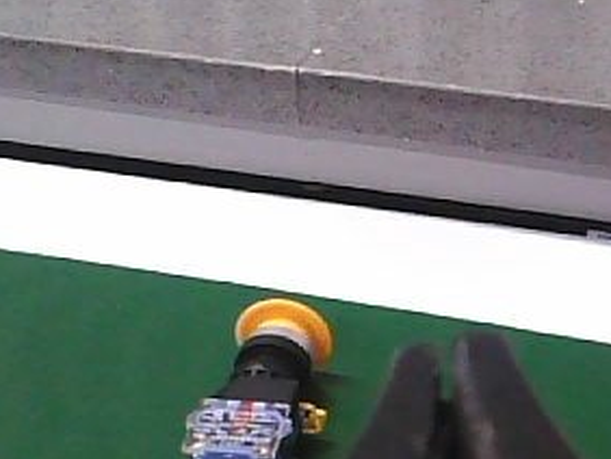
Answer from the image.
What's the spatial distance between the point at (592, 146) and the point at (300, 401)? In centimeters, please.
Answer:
26.0
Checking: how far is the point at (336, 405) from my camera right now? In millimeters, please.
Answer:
401
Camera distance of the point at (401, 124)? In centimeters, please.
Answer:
59.0
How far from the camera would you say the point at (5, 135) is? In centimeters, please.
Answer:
68.9
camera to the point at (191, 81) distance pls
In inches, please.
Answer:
24.4
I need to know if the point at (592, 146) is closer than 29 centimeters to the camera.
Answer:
no
